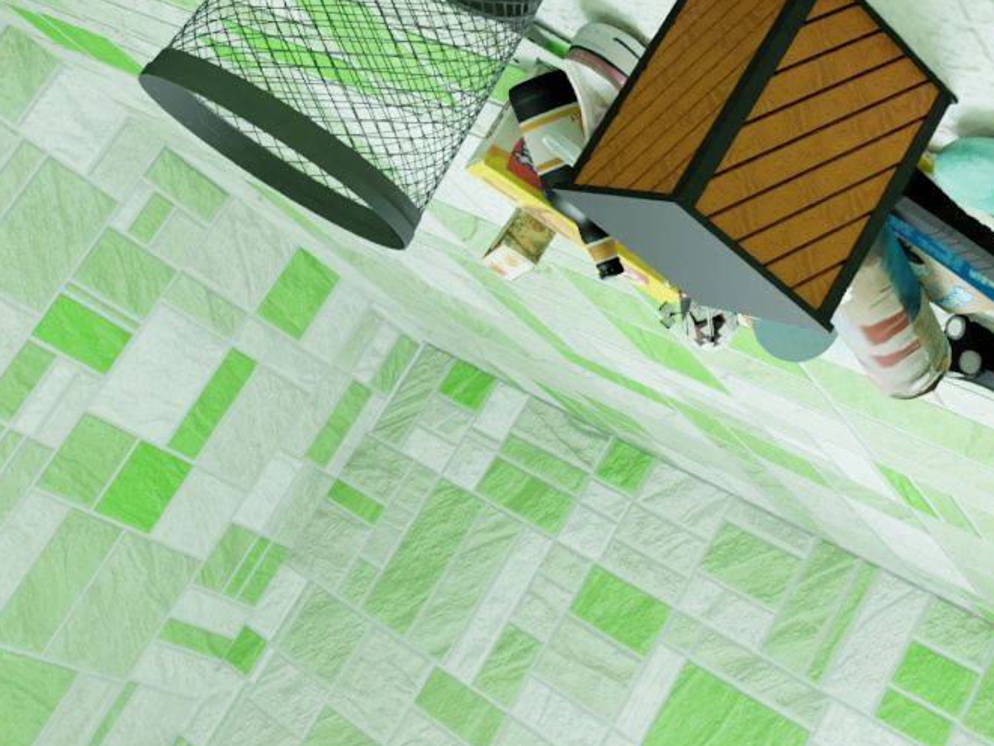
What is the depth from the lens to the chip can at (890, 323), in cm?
107.6
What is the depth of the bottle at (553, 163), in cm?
118.9
